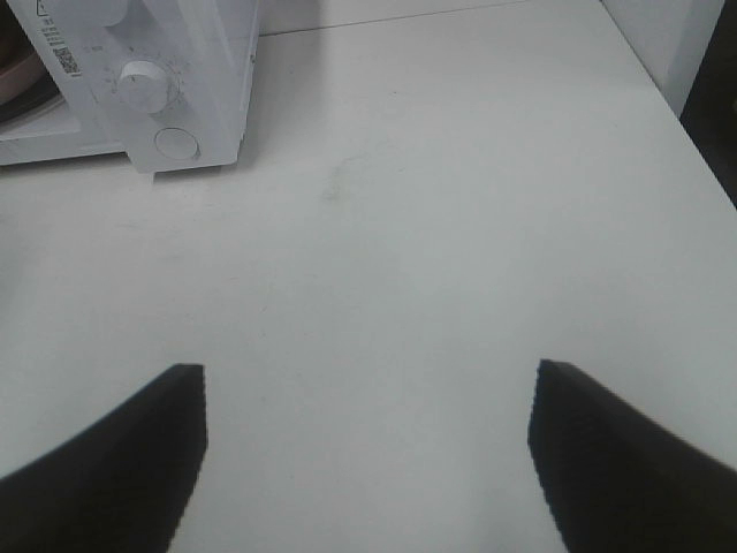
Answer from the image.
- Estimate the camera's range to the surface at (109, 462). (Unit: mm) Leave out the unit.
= 80
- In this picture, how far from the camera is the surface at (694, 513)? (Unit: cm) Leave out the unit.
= 6.8
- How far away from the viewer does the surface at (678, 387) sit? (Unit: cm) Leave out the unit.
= 35.9
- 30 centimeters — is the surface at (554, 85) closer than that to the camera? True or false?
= False
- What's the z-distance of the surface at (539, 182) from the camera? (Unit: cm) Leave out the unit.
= 48.7
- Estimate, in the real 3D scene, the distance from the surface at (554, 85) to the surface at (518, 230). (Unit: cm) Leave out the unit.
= 19.9
